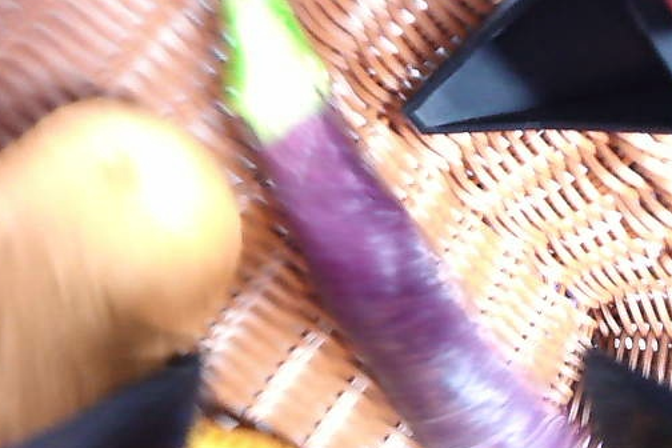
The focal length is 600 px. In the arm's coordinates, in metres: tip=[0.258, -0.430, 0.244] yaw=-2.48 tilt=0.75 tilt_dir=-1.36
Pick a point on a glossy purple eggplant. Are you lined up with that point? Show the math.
Glossy purple eggplant: pixel (412, 324)
Going straight down, the gripper lands at: (341, 380)
Offset right in the image ~ 0.023 m
Offset up in the image ~ 0.016 m
Image right, in the arm's axes = (cos(yaw), sin(yaw)) = (cos(-2.48), sin(-2.48)) = (-0.789, -0.614)
Image up, in the arm's axes = (-sin(yaw), cos(yaw)) = (0.614, -0.789)
Move = offset right * image right + offset up * image up = 0.023 * (-0.789, -0.614) + 0.016 * (0.614, -0.789) = (-0.008, -0.027) m
Goal = tip + move = (0.258, -0.430) + (-0.008, -0.027) = (0.250, -0.457) m
Distance to move = sqrt((-0.008)**2 + (-0.027)**2) = 0.028 m
Lined up (within 0.02 m)? 0.028 >= 0.02, so no
